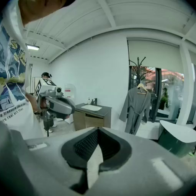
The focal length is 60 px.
Is the branched rack seen at [138, 63] more remote from the camera than point [73, 125]? Answer yes or no. -> no
depth of the robe seen at [137, 111] -> approx. 79.8 centimetres
Report the depth value at point [76, 116]. -> approx. 114.4 centimetres
Measure how far the robe seen at [137, 111] and the branched rack seen at [138, 63] are from each other. -> approx. 78.4 centimetres
How do point [87, 56] and point [117, 55] compare, which is closer to the camera? -> point [117, 55]
Given 100 centimetres, is point [99, 95] nearer the camera than that? Answer yes or no. -> no
Does point [90, 120] lie farther from the camera than point [50, 131]? Answer yes or no. -> no
Point [76, 116] and point [117, 55]: distance? -> approx. 158.3 centimetres
